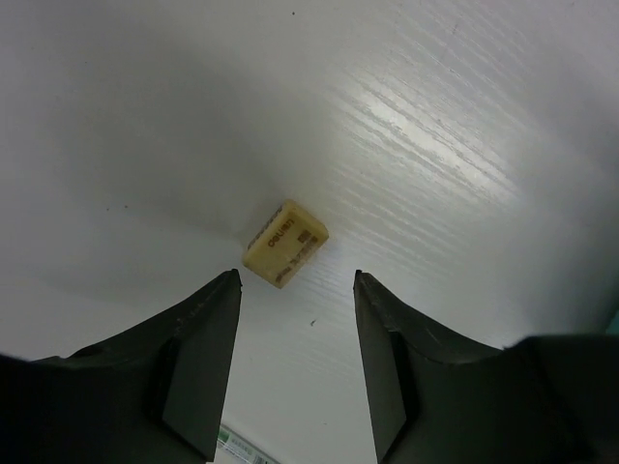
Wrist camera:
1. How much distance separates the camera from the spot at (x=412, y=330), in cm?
8.6cm.
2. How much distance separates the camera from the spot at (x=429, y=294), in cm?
18.5cm.
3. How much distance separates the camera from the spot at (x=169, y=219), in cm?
16.1cm.
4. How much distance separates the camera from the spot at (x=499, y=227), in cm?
17.4cm.
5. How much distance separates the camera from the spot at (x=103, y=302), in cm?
17.4cm.
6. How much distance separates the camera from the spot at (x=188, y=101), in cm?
14.3cm.
